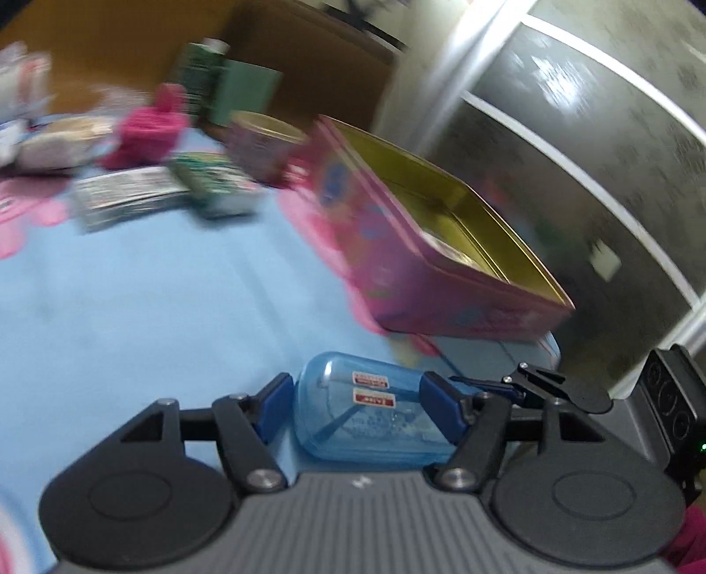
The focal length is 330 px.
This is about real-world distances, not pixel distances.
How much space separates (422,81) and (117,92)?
0.655 meters

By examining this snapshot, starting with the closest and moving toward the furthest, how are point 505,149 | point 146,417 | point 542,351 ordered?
point 146,417 < point 542,351 < point 505,149

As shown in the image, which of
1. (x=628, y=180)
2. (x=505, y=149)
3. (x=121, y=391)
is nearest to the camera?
(x=121, y=391)

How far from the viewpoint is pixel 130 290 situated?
14.3 centimetres

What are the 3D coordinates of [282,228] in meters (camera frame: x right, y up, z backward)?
(-0.064, 0.060, -0.257)

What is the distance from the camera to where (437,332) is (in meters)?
0.268

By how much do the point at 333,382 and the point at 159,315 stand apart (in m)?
0.096

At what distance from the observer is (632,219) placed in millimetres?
461

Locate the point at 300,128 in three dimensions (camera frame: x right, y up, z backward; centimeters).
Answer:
(-11.3, 31.9, -53.8)

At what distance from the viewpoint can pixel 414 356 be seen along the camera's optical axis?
0.233 m

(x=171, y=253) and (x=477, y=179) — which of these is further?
(x=477, y=179)

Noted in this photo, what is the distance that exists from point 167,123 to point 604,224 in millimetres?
710

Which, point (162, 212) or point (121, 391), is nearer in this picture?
point (121, 391)

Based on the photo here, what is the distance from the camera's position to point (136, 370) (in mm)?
118

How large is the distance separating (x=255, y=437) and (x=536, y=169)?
0.717 m

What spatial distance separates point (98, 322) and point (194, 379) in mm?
58

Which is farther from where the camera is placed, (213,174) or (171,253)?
(213,174)

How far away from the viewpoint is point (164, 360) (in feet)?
0.428

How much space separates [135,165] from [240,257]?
0.486 ft

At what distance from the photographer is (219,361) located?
0.147 metres

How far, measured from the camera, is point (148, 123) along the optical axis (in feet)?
0.659

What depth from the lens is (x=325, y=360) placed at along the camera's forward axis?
14.1 cm

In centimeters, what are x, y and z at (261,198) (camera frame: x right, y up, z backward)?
(-8.2, 8.5, -25.1)
